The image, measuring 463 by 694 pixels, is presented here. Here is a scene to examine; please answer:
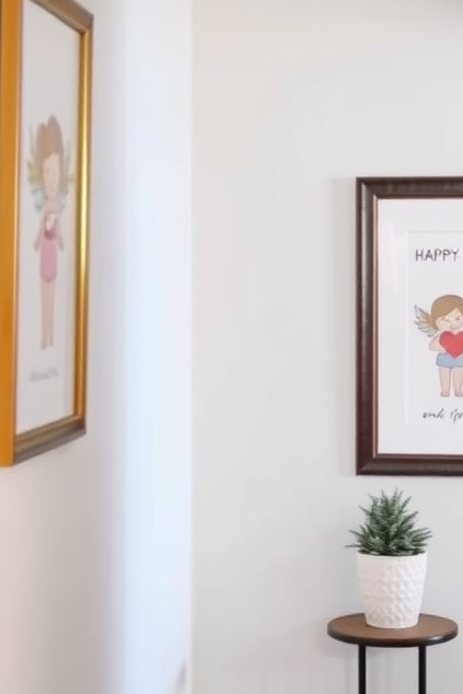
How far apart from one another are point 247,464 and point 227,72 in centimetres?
107

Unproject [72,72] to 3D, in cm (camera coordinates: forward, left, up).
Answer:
(244, 28, 48)

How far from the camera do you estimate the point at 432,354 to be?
3.74 meters

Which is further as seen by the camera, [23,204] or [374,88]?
[374,88]

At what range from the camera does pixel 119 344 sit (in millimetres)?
2982

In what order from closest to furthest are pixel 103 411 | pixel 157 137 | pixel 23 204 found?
pixel 23 204, pixel 103 411, pixel 157 137

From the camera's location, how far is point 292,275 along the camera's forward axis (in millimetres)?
3812

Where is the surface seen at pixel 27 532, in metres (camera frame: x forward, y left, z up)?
(2.29, 0.33, -0.30)

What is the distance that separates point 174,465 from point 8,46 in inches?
66.9

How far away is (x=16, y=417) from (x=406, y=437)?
1813 millimetres

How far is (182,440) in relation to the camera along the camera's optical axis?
369cm

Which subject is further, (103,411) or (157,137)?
(157,137)

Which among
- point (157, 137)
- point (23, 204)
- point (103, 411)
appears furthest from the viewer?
point (157, 137)

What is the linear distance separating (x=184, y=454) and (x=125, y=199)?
3.04ft

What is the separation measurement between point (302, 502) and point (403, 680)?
55 cm

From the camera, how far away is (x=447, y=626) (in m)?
3.60

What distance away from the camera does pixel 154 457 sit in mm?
3331

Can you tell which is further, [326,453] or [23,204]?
[326,453]

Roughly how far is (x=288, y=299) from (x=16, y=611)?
175 cm

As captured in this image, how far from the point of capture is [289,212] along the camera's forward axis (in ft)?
12.5

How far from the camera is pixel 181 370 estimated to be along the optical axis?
3.69m

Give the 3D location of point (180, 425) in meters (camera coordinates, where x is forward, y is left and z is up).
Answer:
(3.66, 0.13, -0.20)

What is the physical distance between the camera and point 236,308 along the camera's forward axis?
3.83 m
